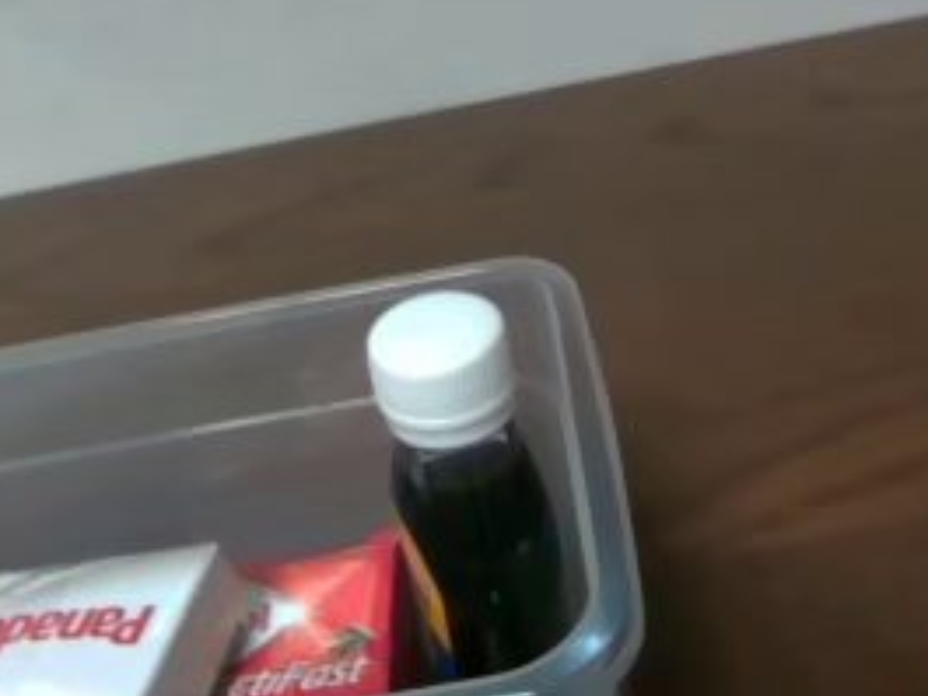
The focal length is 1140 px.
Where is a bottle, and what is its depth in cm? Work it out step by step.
Location: (464, 491)
Edge pixels: (394, 499), (533, 464)
Size in the image = sqrt((533 - 394)^2 + (499 - 464)^2) = 143 px
True size: about 2.9 cm
Distance from the camera = focal length * true size / size in the image = 1140 * 2.9 / 143 = 23.1 cm
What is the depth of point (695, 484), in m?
0.334
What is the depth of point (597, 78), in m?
0.594
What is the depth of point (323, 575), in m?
0.273
